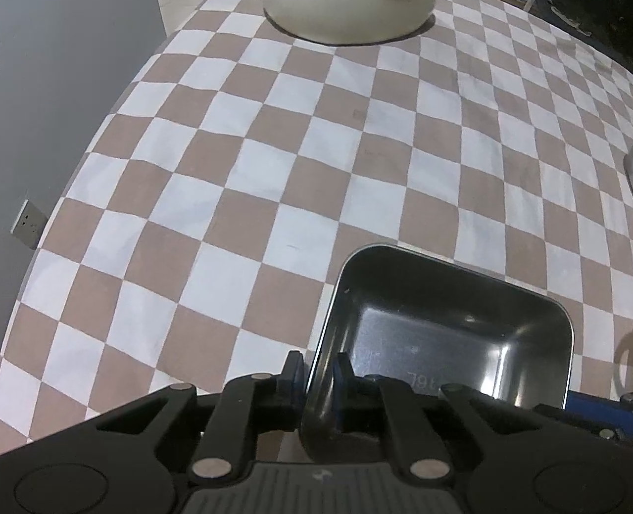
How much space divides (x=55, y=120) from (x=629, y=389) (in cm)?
101.8

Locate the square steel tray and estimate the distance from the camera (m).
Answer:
[441, 340], 0.191 m

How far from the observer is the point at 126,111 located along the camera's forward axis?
242mm

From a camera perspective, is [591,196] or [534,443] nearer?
[534,443]

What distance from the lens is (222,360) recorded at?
184 mm

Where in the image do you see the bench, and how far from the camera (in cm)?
(272,152), 23.6 cm

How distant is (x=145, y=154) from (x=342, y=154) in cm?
13.4

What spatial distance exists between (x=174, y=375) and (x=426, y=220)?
0.175 m

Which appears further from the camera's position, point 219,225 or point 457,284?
point 219,225

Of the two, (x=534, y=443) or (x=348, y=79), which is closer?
(x=534, y=443)

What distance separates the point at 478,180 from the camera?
246mm

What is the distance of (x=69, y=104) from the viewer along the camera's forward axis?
0.663 m

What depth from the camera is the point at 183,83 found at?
0.257 meters

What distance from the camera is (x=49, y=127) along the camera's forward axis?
625 mm

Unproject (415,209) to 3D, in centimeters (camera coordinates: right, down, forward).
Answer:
(6.3, -3.1, 23.0)

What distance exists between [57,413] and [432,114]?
0.329m

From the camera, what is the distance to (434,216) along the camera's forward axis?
0.229 meters

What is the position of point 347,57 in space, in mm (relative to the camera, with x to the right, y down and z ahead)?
(25, -170, 282)

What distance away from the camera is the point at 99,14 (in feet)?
2.055
